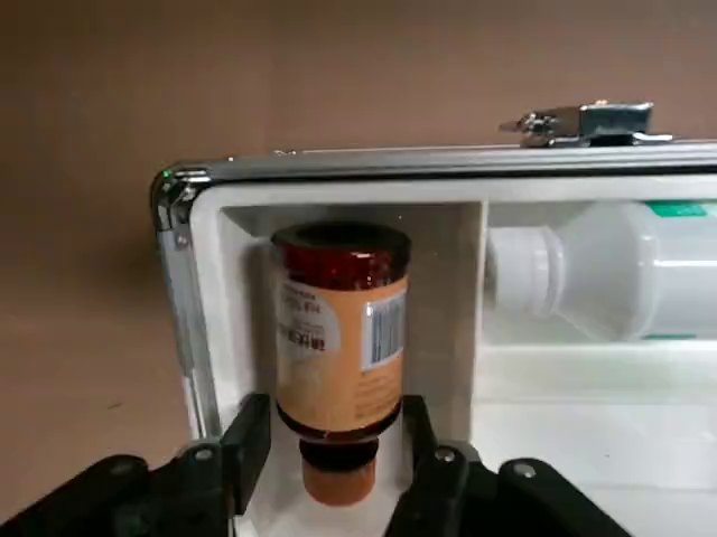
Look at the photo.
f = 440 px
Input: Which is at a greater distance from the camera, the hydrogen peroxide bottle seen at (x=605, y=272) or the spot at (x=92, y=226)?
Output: The spot at (x=92, y=226)
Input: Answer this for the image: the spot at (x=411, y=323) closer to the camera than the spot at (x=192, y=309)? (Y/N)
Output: N
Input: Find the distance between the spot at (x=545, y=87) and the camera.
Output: 0.216 m
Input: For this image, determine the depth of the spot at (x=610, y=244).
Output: 0.122 m
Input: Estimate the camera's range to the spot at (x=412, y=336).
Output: 0.161 m
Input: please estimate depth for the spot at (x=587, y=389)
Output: 0.156 m
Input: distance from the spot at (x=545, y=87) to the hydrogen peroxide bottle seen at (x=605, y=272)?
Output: 0.135 m
